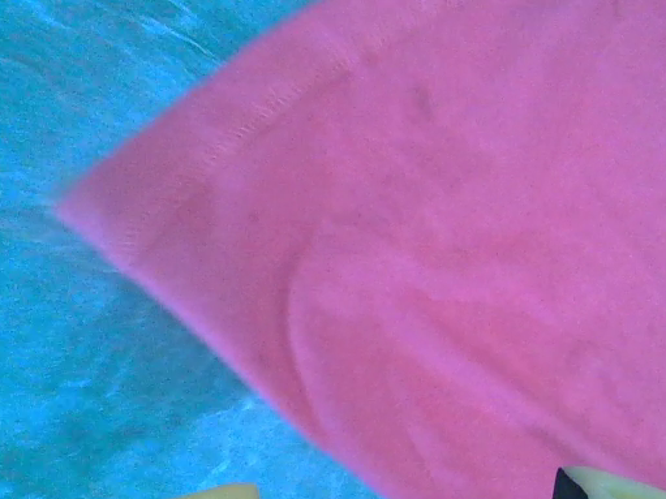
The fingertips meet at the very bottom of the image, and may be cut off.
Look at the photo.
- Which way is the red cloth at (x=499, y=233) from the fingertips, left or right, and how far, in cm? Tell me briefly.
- 3.7 cm to the right.
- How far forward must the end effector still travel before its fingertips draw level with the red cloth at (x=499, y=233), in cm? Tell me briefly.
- 12.9 cm forward.
